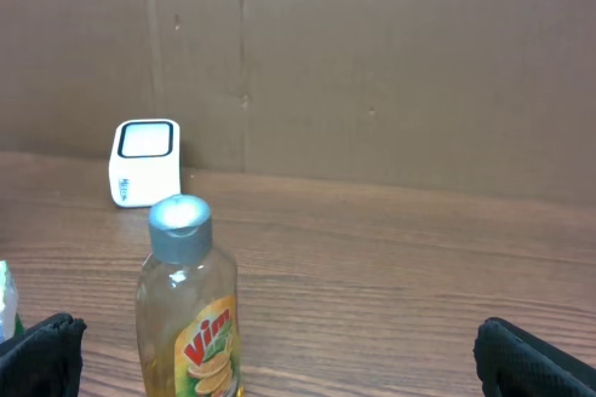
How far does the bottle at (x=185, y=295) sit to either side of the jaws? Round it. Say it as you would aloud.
left: two inches

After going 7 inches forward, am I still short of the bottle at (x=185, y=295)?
no

